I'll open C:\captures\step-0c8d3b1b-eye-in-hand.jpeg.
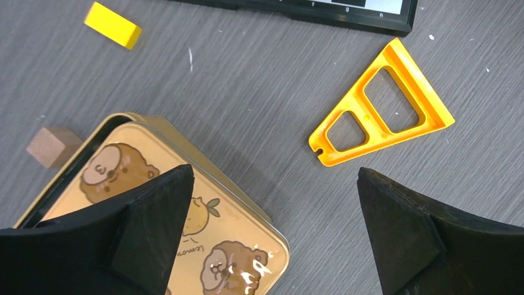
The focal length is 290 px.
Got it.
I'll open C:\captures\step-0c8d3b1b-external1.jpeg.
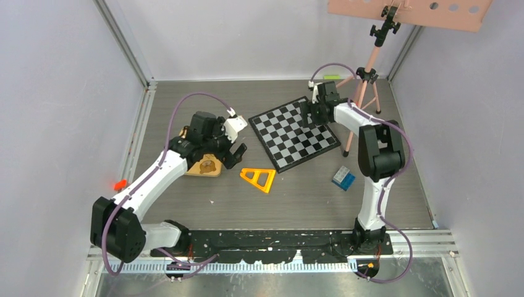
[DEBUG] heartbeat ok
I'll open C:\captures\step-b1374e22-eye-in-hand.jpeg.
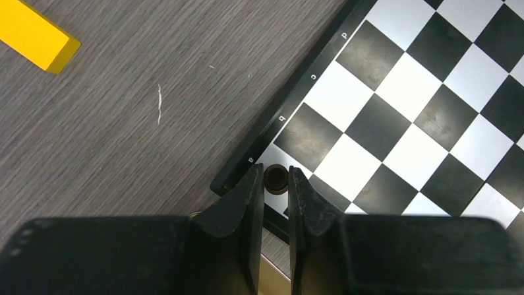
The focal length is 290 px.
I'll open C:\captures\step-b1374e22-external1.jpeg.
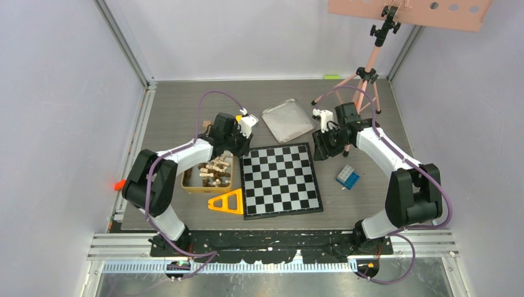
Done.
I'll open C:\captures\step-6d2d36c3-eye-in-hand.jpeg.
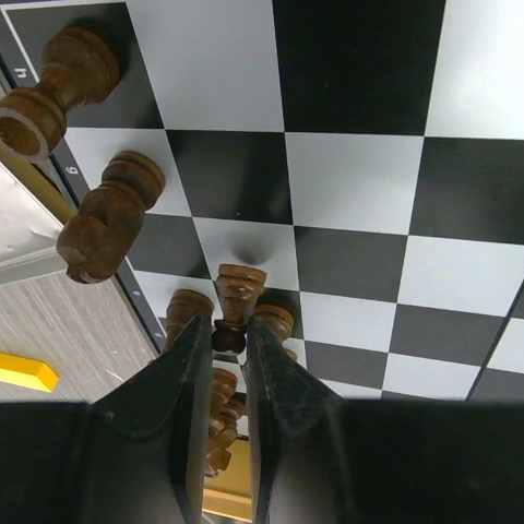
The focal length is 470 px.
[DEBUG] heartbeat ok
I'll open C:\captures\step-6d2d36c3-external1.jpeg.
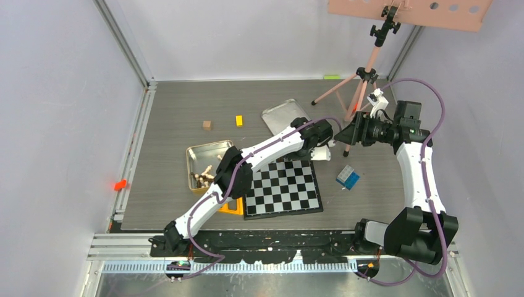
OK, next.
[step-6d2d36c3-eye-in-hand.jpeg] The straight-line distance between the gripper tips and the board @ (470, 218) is 0.076m.
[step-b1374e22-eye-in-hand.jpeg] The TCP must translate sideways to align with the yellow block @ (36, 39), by 0.140m left.
